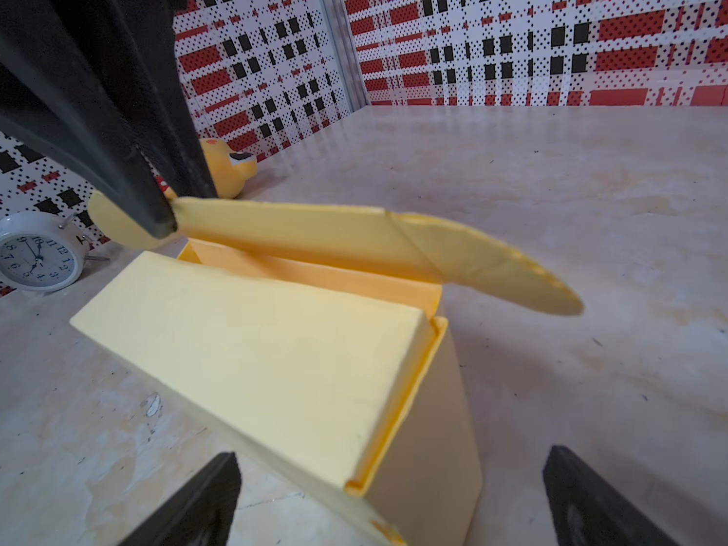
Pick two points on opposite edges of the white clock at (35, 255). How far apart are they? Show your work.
Real span: about 9.5 cm
Endpoints: (30, 291), (42, 212)
Apparent span = sqrt((42 - 30)^2 + (291 - 212)^2) = 80 px
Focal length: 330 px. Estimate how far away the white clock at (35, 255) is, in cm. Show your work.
Depth = focal length * real span / apparent span = 330 * 9.5 / 80 = 39.2 cm
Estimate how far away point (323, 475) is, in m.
0.062
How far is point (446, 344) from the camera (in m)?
0.083
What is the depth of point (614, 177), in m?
0.292
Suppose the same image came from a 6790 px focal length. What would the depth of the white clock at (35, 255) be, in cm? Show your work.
Depth = focal length * real span / apparent span = 6790 * 9.5 / 80 = 806.3 cm
